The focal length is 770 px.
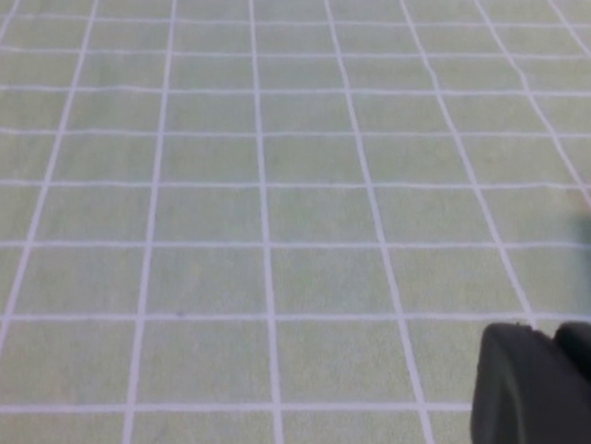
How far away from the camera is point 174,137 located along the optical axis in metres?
0.38

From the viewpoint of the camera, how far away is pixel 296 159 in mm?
370

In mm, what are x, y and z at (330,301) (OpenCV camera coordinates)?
(14, 31, 299)

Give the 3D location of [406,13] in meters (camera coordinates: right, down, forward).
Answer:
(0.069, -0.132, 0.495)

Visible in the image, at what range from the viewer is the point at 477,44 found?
468 mm

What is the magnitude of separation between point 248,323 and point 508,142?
177 mm

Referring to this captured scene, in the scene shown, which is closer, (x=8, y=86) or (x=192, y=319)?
(x=192, y=319)

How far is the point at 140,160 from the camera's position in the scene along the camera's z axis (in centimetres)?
36.1

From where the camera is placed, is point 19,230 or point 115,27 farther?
point 115,27

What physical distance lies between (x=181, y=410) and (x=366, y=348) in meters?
0.07

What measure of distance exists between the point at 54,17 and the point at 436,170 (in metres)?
0.26

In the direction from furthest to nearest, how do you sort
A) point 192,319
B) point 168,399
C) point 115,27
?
point 115,27 → point 192,319 → point 168,399

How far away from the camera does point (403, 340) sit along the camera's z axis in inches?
11.29

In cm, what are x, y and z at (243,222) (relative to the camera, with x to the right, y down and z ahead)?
(-2.2, 0.0, 33.2)

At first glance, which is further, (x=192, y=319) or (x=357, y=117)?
(x=357, y=117)

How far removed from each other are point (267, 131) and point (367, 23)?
13.5 centimetres

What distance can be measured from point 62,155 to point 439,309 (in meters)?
0.19

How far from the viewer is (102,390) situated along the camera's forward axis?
0.26m

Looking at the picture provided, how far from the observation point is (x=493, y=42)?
0.47 meters

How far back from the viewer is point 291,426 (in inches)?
10.06

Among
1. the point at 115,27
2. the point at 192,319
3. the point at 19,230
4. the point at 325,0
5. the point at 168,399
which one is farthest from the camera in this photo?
the point at 325,0

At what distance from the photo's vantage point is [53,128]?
0.38m
